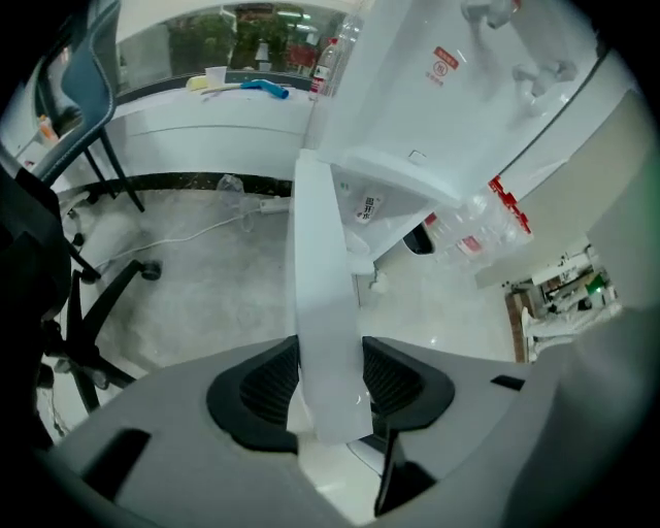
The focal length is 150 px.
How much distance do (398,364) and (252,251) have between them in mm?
545

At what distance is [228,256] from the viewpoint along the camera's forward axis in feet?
1.567

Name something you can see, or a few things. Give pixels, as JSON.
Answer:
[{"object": "white cable", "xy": [207, 229]}, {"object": "white water dispenser", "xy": [453, 94]}, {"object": "wall counter", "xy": [206, 124]}]

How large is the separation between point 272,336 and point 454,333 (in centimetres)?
82.1

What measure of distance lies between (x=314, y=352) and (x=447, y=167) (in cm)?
31.8

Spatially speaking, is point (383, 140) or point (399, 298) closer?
point (383, 140)

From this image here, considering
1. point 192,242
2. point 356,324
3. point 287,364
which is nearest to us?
point 287,364

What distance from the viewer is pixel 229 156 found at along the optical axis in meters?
0.420

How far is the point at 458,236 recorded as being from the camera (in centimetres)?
52.2

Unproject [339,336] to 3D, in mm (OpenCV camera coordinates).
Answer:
(7, 49, 96)

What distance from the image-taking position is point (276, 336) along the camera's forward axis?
43.1 cm

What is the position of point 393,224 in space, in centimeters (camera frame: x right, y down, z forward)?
(17.6, -10.3, 40.2)

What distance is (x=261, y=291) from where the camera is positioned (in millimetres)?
470

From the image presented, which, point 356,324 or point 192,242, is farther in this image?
point 192,242

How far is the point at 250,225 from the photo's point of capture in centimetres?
53.4

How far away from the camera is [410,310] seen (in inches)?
22.85

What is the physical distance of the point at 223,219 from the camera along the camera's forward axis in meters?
0.516

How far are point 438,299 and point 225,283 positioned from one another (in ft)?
2.952
